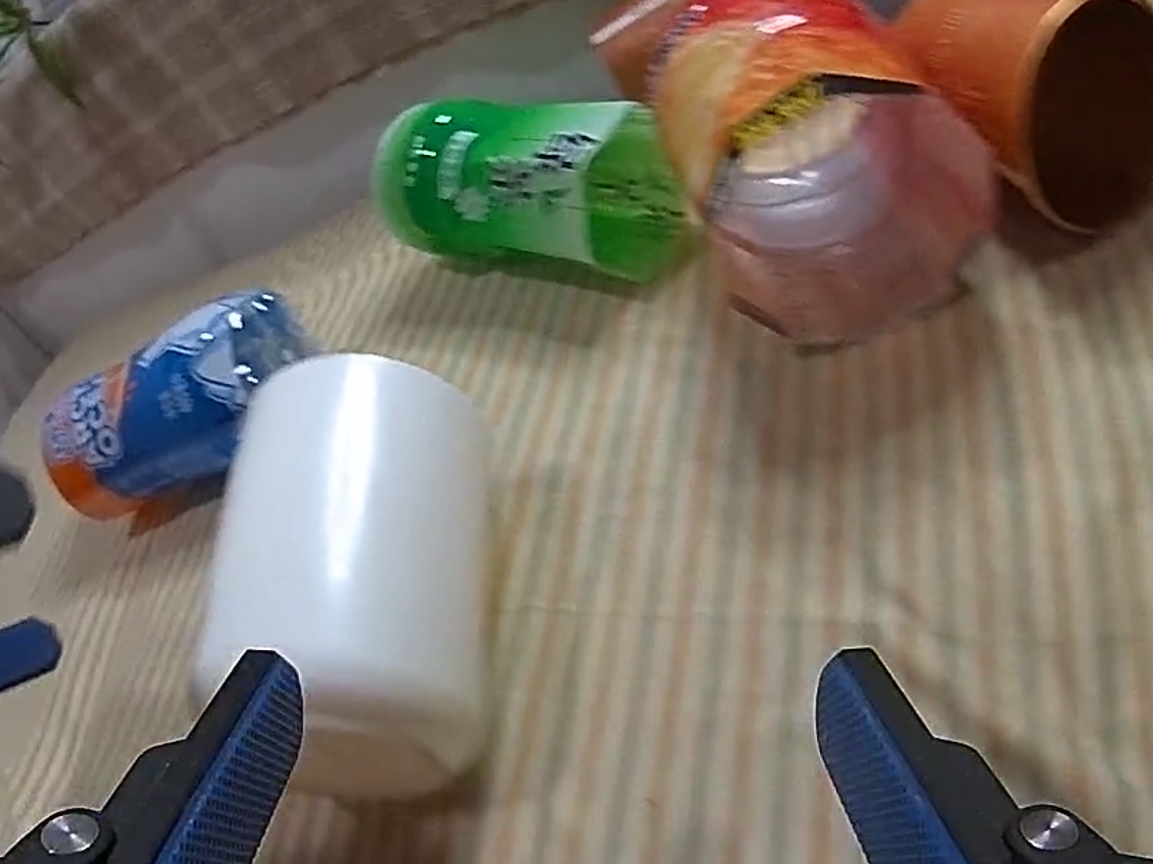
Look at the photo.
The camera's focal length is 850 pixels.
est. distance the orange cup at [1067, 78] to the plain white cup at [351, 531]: 23.7 cm.
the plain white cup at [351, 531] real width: 6.5 cm.
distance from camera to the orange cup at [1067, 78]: 20.3 cm.
